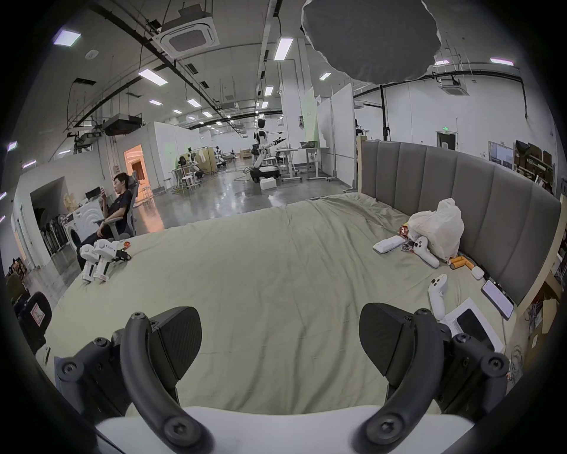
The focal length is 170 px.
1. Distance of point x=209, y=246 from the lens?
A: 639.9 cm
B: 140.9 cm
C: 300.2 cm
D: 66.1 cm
D
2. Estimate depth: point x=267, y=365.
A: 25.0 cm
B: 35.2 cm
A
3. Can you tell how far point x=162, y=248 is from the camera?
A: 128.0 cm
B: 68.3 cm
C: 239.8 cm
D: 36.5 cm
B
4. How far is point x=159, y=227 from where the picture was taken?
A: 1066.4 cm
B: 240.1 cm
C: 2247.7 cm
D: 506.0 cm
B
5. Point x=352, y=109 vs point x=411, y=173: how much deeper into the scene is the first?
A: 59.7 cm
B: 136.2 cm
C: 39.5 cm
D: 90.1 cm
B
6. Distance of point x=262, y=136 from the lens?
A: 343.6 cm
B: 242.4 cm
A
